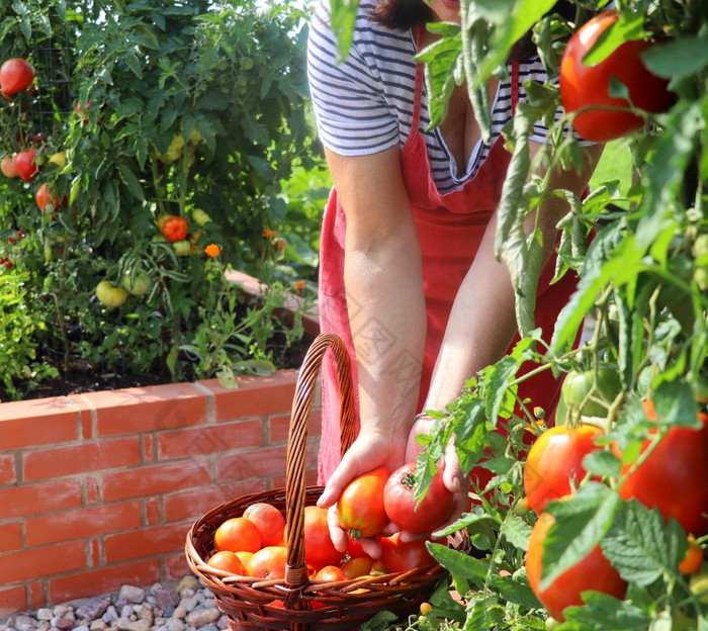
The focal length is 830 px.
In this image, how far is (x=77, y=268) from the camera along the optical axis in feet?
7.62

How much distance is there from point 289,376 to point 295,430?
48.8 inches

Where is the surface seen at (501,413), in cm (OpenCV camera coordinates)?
(11, 8, 64)

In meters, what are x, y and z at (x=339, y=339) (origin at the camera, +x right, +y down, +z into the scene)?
(-0.02, 0.04, 1.25)

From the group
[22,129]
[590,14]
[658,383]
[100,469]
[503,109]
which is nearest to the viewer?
[658,383]

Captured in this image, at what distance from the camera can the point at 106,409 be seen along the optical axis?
6.58 ft

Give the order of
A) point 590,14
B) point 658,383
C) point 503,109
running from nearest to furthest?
point 658,383 → point 590,14 → point 503,109

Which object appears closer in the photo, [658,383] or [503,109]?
[658,383]

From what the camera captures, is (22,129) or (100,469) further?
(22,129)

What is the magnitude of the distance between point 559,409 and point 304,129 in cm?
199

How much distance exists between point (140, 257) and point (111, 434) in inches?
20.0

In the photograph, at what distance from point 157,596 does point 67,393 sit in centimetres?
58

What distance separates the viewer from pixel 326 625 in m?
0.95

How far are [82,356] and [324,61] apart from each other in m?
1.36

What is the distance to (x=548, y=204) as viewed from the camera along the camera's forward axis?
1.07 metres

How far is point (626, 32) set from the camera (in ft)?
1.36

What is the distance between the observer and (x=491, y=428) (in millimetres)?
610

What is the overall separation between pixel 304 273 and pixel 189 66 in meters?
1.08

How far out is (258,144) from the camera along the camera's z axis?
247 centimetres

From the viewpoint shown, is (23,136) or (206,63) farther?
(23,136)

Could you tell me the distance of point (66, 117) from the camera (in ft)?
8.23

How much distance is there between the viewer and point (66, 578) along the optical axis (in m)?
2.05

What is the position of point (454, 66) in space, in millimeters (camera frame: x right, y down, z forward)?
(63, -156, 523)
